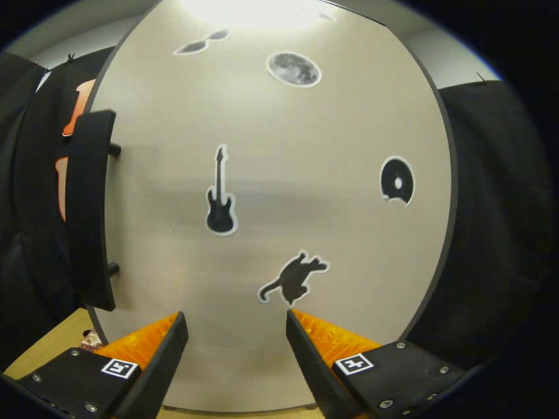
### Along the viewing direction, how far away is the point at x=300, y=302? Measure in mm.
Roughly 149 mm

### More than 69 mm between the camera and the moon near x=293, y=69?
Yes

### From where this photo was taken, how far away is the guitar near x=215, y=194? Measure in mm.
Roughly 130 mm

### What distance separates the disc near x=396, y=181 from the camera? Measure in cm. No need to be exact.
Roughly 16 cm

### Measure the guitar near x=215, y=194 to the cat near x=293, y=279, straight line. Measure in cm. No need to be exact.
Roughly 9 cm

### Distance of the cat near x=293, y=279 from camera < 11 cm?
No

